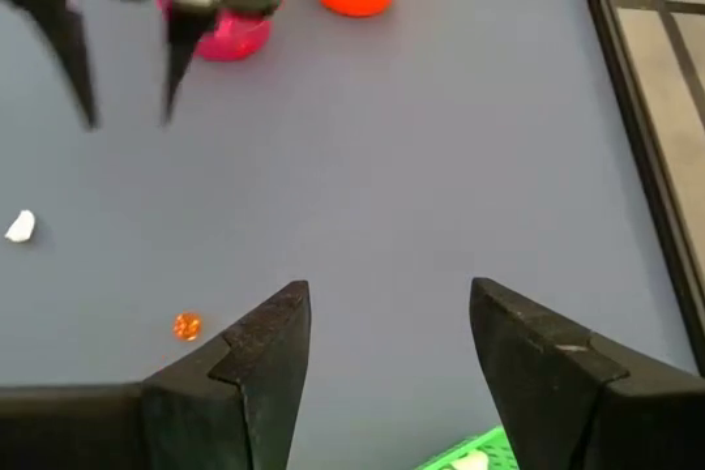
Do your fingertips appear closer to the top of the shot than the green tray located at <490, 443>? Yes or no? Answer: Yes.
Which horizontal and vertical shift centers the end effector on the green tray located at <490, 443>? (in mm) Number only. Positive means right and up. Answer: (99, -203)
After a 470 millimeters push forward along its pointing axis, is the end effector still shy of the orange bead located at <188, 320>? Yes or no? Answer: No.
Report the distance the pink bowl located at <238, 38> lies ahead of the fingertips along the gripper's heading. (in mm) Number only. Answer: 366
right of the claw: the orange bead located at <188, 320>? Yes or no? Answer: No.
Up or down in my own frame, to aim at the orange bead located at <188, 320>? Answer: down
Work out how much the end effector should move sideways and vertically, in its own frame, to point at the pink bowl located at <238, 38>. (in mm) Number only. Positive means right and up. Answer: (-117, 91)
